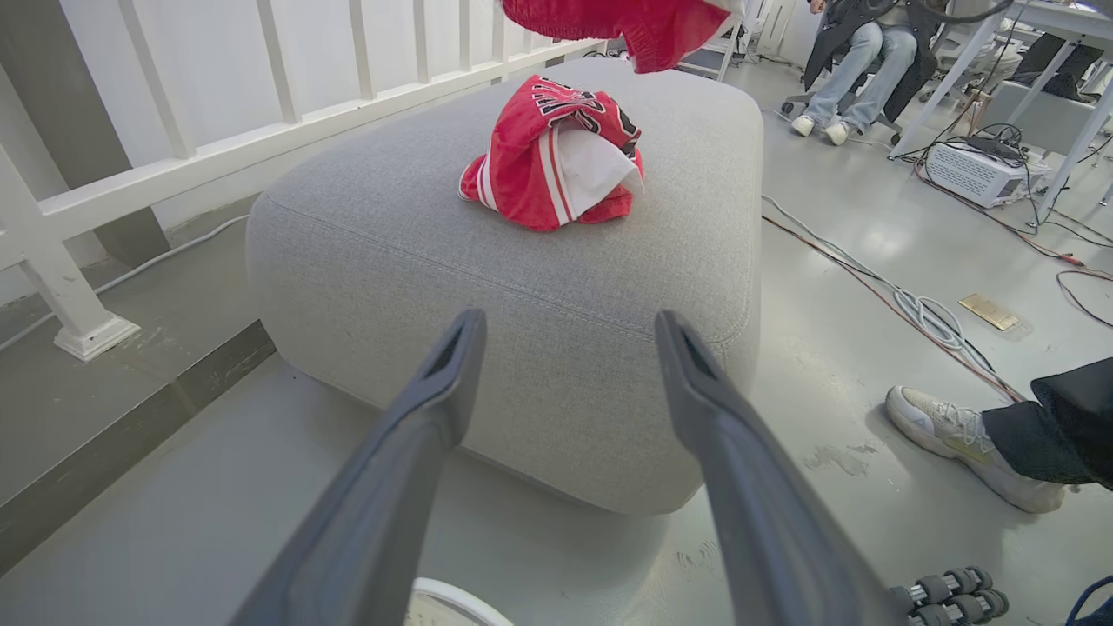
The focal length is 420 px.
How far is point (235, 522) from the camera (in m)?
0.46
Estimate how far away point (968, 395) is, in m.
0.80
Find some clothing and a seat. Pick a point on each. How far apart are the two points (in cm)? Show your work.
Clothing: pixel (557, 157), depth ≈ 36.6 cm
Seat: pixel (522, 288), depth ≈ 35.6 cm
Difference in the image plane ≈ 11.7 cm
Depth difference = 36.6 - 35.6 = 1.0 cm
Distance = √(difference in the image plane² + depth difference²) = √(11.7² + 1.0²) = 11.7 cm
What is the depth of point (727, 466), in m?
0.07
